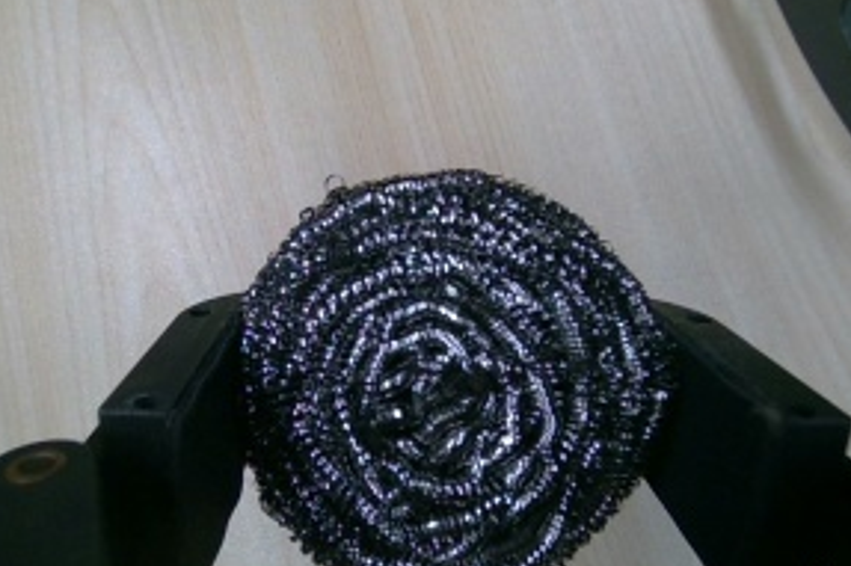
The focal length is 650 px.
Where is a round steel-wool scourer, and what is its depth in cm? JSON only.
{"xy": [458, 345], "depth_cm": 6.7}
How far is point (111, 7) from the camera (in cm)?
16.9
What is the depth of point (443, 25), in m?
0.161
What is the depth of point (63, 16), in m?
0.170
